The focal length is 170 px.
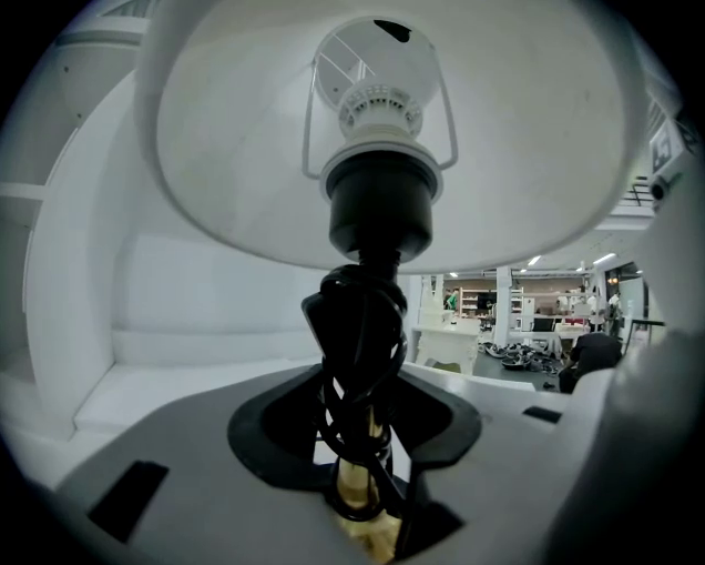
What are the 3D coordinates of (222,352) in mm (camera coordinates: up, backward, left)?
(-162, -314, 301)

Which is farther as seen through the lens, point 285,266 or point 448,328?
point 448,328

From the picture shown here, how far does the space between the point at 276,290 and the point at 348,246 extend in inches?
16.56

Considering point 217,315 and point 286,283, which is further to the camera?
point 286,283

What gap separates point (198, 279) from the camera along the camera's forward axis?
29.4 cm

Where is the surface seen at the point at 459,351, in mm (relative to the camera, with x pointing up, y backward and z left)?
(-468, -984, -728)

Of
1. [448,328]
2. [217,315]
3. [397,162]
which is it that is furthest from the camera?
[448,328]

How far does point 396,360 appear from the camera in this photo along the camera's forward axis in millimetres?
75

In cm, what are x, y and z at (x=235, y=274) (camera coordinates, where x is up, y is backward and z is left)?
(1.9, -35.9, 28.4)

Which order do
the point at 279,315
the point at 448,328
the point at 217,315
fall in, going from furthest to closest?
the point at 448,328 > the point at 279,315 > the point at 217,315

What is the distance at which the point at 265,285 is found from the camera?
1.371ft

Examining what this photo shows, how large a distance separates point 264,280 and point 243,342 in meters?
0.168

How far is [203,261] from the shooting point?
0.989 feet

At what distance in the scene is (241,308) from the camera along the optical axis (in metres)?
0.366

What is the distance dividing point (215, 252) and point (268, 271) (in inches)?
5.62

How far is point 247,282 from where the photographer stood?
1.251 ft

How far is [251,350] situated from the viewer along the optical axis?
1.202ft

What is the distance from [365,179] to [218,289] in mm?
413

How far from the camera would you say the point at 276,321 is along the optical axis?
1.429 ft

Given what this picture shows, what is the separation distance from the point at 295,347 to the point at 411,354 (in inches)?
39.33

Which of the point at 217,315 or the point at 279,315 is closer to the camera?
the point at 217,315

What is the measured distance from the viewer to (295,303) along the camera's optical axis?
0.484 metres

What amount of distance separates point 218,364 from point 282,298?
0.772ft
